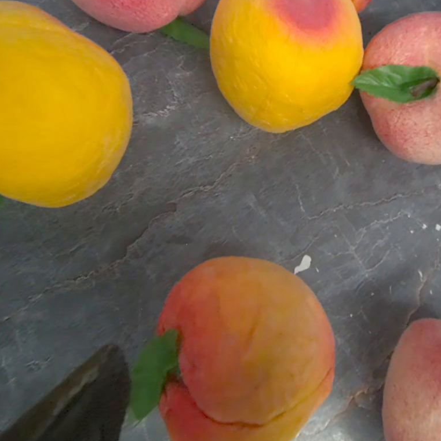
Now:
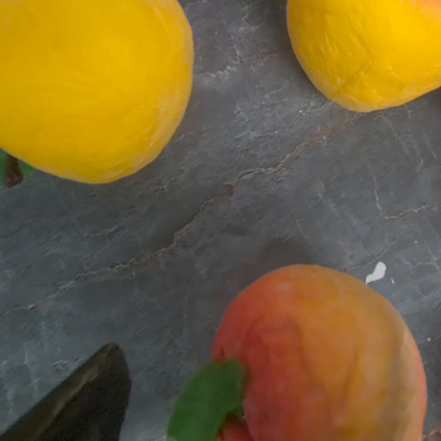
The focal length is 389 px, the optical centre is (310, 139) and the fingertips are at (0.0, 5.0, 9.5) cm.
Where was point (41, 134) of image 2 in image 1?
[10, 169]
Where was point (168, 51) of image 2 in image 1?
[107, 99]
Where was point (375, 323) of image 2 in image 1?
[278, 288]
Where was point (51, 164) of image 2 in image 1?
[18, 193]
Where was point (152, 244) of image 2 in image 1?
[108, 257]
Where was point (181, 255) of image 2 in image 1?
[134, 265]
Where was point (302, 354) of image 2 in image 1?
[219, 314]
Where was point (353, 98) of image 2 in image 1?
[266, 122]
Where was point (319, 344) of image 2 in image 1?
[231, 305]
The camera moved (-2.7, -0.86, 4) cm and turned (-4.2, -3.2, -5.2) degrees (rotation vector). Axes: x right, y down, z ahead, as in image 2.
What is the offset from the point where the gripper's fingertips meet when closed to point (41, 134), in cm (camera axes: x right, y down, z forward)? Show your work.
In image 1: (10, 169)
Lens distortion: small, but non-square pixels can throw off triangulation
Depth ≈ 10.2 cm
Right of the camera = (x - centre x) · depth / focal length = (41 - 310) · 10.2 / 389 = -7.1 cm
Down from the camera = (y - centre y) · depth / focal length = (134 - 139) · 10.2 / 389 = -0.1 cm
From the fingertips = (right, down, depth) - fingertips = (-7.1, -0.1, 10.2) - (0.0, 5.0, 9.5) = (-7.1, -5.1, 0.7) cm
Between the fingers? no
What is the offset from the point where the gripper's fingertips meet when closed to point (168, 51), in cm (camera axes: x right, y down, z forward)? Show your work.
In image 1: (107, 99)
Lens distortion: small
Corrected for the turn = (107, 99) rotated by (4.2, 3.2, 5.2) degrees = (137, 54)
Shift in x = 137 - 168 = -31 px
Pixels from centre = 137 - 310 = -173 px
Depth = (focal length · move right - pixels from centre · move ahead) / shift = (389 · (-2.7) - (-173) · 4) / (-31) = (-1050.3 - (-692)) / (-31) = -358.3 / (-31) = 11.6 cm
Right of the camera ≈ -4.2 cm
Down from the camera ≈ -2.4 cm
From the fingertips = (right, down, depth) - fingertips = (-4.2, -2.4, 11.6) - (0.0, 5.0, 9.5) = (-4.2, -7.4, 2.1) cm
Between the fingers? no
